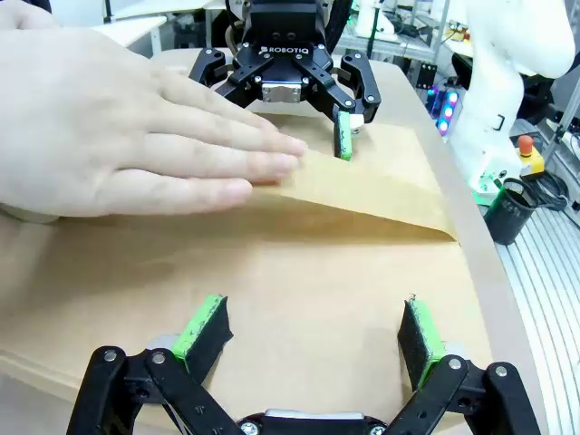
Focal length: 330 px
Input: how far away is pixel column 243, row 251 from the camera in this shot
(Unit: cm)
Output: about 17.6 centimetres
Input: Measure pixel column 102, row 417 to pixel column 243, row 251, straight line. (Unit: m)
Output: about 0.120 metres
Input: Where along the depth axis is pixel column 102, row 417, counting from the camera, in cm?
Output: about 6.4 centimetres
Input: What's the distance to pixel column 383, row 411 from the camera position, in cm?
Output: about 12.2 centimetres
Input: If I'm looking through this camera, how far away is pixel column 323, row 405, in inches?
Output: about 4.9 inches
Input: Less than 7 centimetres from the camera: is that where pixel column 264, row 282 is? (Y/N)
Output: N
